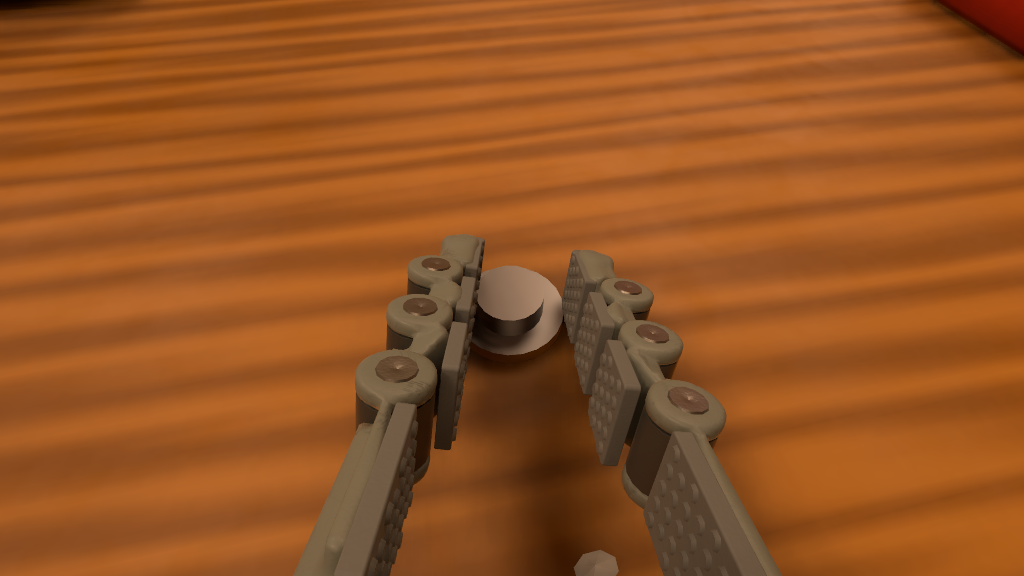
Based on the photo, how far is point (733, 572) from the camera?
0.068 metres

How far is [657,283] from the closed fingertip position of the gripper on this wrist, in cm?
5.8

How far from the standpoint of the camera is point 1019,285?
179 mm

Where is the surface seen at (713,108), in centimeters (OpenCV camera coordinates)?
(9.9, -8.8, 24.4)

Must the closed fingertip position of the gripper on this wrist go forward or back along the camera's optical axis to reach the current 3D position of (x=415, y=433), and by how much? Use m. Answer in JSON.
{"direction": "back", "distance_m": 0.066}

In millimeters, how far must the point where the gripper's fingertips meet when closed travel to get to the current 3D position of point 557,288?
32

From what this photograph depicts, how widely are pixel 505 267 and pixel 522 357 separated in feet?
0.100

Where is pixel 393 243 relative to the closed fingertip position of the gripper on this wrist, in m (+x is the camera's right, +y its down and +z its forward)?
(-0.050, -0.021, 0.043)

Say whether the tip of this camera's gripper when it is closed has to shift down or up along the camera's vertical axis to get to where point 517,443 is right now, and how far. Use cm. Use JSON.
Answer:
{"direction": "down", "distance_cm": 4.1}

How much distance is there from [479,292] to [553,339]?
29mm

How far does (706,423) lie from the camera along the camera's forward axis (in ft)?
0.298

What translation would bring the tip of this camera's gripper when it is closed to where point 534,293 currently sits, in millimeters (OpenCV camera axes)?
(3, -2, 11)

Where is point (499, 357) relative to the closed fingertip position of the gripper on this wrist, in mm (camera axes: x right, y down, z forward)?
(-8, 18, 9)

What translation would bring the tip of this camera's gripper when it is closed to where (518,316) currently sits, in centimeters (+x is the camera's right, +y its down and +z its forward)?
(-0.2, 0.5, 0.5)

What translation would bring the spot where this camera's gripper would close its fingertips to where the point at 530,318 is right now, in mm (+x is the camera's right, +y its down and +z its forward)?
(2, 6, 7)

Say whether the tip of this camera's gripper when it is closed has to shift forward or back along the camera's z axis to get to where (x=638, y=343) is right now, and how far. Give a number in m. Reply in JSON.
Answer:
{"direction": "back", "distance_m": 0.037}

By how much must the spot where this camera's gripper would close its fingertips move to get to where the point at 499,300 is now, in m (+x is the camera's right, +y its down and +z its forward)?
(-0.008, 0.000, 0.009)

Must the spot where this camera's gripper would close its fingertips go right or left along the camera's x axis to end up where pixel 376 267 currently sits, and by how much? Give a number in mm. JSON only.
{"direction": "left", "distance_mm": 54}

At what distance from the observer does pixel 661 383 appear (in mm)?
100

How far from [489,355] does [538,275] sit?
0.115 feet
